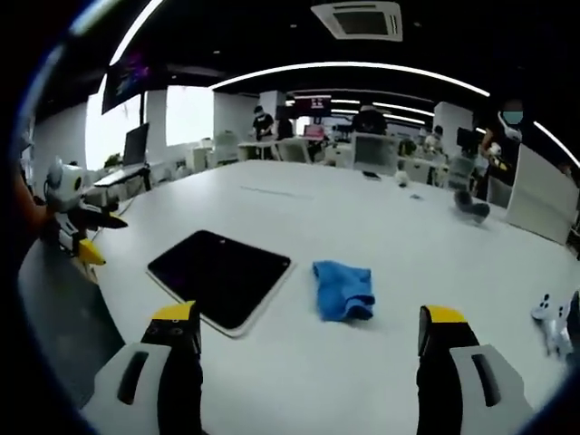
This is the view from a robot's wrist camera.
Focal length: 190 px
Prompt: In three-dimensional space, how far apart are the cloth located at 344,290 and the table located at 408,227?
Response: 317 mm

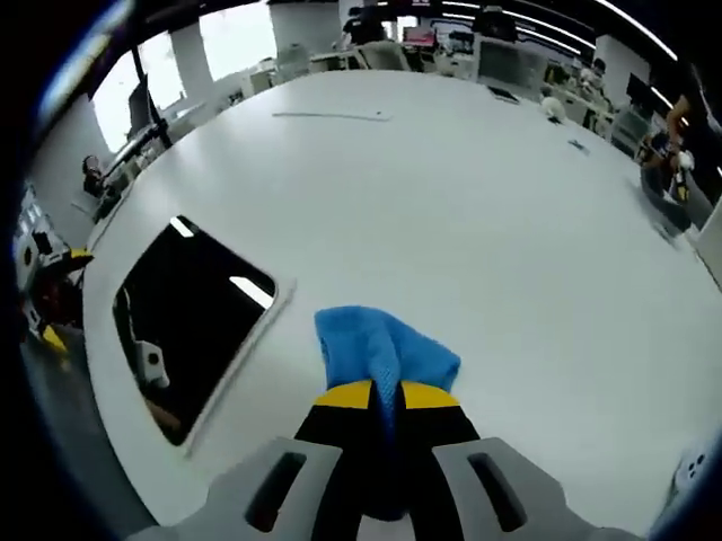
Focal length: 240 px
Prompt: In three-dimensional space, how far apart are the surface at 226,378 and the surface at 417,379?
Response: 119 mm

